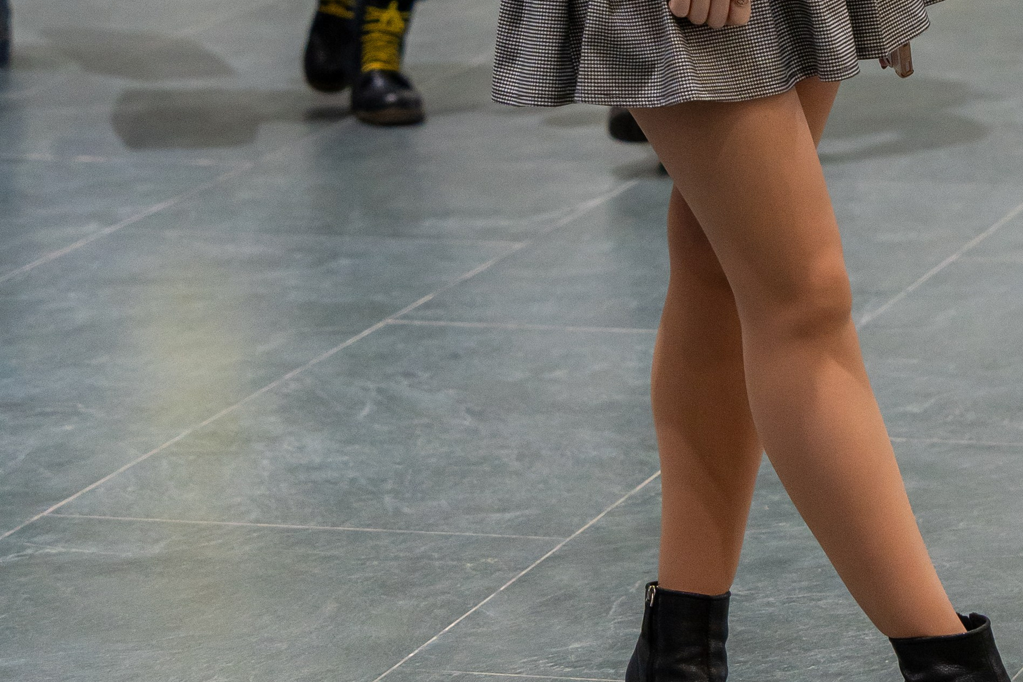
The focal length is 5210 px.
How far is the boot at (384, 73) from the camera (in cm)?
862.0
